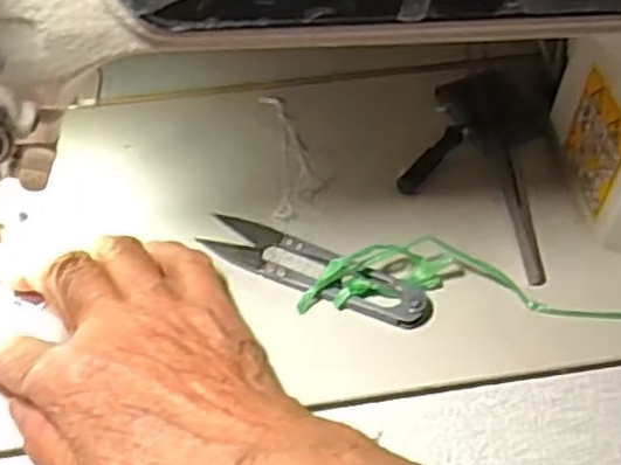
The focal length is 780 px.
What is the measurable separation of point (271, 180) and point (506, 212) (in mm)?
106

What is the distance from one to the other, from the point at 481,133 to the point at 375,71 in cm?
6.5

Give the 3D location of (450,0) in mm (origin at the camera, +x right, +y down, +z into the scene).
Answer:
(36, -59, 199)

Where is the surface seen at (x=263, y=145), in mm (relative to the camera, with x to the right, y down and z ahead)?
(-22, -41, 372)

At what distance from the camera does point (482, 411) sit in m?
0.294

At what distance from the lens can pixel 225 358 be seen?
0.268 metres

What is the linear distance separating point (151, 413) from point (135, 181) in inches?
5.60

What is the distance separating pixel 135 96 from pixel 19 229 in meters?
0.096

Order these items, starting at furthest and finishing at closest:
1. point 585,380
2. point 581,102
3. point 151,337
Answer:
point 581,102 > point 585,380 > point 151,337

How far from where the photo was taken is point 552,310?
32.2cm

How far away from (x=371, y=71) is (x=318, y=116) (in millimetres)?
39

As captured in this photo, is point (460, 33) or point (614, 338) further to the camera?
point (614, 338)

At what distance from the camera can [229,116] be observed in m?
0.384

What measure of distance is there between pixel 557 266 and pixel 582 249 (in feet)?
0.048

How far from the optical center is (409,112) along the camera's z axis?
15.11 inches

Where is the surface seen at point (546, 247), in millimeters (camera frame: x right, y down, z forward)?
(102, 6, 338)

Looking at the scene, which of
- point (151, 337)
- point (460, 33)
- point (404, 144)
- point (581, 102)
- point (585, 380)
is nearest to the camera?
point (460, 33)

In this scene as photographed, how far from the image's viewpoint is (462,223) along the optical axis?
0.347 metres

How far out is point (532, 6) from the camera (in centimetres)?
20.4

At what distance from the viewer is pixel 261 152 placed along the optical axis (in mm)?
370

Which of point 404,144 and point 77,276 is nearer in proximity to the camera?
point 77,276

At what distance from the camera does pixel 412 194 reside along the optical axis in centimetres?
35.4
